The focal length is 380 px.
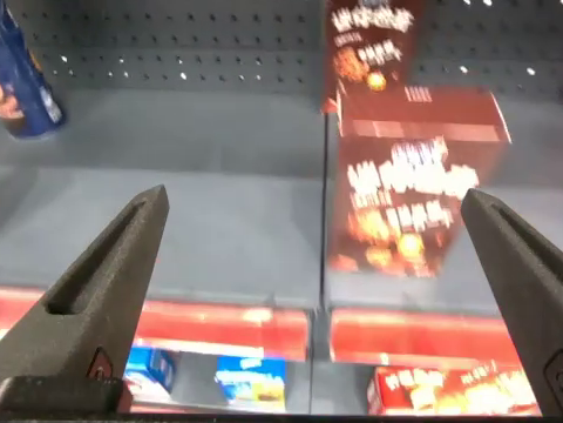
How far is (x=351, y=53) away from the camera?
404 mm

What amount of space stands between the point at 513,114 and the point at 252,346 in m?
0.41

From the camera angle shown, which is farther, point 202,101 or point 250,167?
point 202,101

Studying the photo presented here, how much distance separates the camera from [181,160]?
427mm

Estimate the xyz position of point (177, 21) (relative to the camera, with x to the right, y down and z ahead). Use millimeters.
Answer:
(-123, -225, 455)

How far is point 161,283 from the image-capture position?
1.068 feet

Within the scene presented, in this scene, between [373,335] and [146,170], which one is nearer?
[373,335]

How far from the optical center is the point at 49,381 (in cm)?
6.2

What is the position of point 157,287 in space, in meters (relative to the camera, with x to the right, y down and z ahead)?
(-0.103, 0.063, 0.323)

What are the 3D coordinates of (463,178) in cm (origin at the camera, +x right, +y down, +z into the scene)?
(10.8, -2.0, 22.4)

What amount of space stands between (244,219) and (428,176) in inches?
7.44

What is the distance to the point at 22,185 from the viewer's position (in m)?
0.41

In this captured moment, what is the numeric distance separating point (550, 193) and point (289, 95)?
31.7 cm

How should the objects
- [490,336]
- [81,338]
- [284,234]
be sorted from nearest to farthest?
[81,338] → [490,336] → [284,234]

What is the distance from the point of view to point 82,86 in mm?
520

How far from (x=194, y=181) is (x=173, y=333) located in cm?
15.6

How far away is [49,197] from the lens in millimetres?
399

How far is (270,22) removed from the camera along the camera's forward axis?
44.8 cm

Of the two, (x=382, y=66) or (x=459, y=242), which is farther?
(x=382, y=66)

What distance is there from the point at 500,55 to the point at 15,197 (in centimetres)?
56.6

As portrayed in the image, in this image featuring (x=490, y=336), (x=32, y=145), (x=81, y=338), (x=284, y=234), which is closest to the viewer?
(x=81, y=338)

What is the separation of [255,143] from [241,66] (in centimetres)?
12.1

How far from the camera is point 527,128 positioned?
0.44 metres
